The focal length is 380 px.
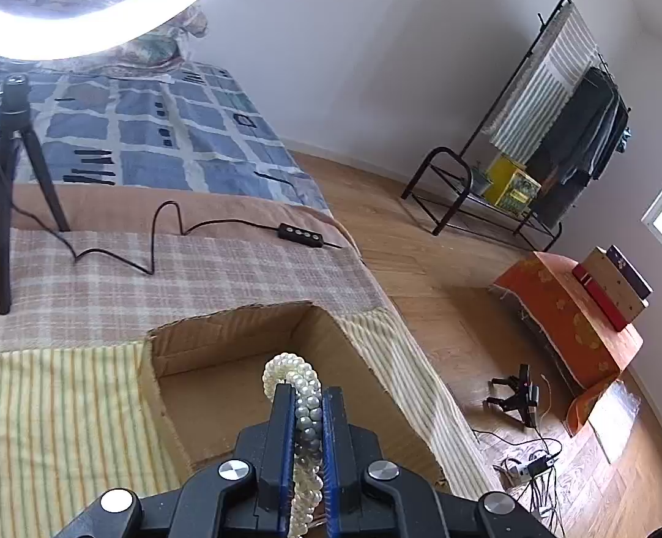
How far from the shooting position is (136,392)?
0.259 m

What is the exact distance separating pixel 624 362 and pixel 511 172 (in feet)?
3.912

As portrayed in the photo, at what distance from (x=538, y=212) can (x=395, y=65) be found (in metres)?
1.348

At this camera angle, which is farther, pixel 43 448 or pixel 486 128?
pixel 486 128

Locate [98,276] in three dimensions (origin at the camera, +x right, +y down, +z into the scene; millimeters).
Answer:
(-230, 4, 323)

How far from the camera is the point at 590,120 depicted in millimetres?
1663

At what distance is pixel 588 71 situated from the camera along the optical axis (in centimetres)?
161.0

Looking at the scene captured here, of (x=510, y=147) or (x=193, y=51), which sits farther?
(x=510, y=147)

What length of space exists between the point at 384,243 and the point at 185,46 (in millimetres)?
1016

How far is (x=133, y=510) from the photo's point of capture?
0.055 m

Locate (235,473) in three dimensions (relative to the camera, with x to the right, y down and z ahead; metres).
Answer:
(-0.021, 0.045, 0.072)

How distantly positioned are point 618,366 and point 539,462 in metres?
0.678

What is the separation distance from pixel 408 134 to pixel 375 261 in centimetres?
103.7

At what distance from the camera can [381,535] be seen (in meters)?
0.060

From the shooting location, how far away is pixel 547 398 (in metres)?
1.243

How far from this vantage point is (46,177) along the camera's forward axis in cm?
28.1

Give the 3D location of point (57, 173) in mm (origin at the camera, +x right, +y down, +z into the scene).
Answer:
(-386, -147, 423)

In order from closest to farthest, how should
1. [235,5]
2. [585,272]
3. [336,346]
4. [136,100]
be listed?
[336,346] → [136,100] → [235,5] → [585,272]

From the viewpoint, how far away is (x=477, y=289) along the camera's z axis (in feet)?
5.309

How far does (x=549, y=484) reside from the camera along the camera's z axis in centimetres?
87.0

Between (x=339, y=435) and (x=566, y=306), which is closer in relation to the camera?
(x=339, y=435)

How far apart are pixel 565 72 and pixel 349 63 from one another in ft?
3.883

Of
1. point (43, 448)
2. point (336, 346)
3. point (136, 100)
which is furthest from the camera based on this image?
point (136, 100)
